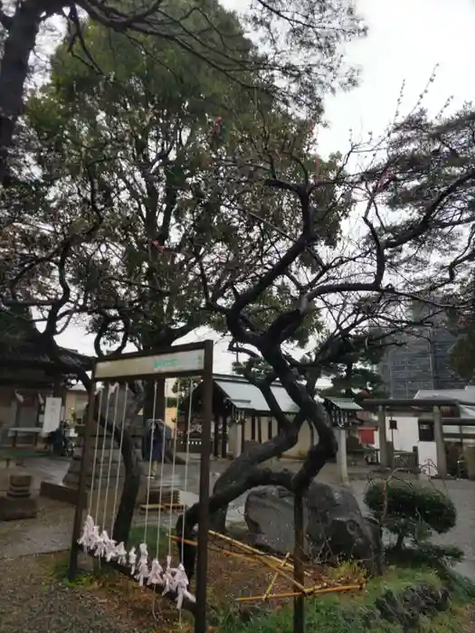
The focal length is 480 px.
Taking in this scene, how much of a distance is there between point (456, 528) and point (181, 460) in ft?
35.0

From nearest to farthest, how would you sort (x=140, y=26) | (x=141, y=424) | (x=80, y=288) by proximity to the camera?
1. (x=140, y=26)
2. (x=80, y=288)
3. (x=141, y=424)

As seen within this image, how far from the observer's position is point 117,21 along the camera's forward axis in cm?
376

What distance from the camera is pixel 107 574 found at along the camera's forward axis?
4.64 m

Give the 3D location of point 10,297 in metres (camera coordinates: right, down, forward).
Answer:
(-3.04, -0.26, 6.41)

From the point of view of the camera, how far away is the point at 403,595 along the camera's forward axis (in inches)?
180

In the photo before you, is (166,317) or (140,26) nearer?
(140,26)

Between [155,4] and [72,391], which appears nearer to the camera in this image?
[155,4]

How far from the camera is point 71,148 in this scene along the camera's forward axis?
6.62 meters

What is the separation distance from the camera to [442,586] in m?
5.21

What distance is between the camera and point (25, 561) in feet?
17.4

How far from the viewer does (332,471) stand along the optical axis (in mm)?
16812

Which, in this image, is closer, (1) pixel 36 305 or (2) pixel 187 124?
(1) pixel 36 305

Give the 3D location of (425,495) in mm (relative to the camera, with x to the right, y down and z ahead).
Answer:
(2383, 2263, 6062)

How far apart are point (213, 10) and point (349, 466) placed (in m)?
17.3

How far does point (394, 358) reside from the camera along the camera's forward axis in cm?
2377

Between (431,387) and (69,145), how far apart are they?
2293cm

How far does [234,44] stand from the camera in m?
4.75

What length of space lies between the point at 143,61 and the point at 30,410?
16.9 meters

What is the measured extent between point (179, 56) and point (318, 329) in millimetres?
4852

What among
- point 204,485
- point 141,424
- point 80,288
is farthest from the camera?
point 141,424

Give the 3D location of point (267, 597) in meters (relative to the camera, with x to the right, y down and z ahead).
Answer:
(0.20, 1.89, 3.22)

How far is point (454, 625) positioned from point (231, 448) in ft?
51.7
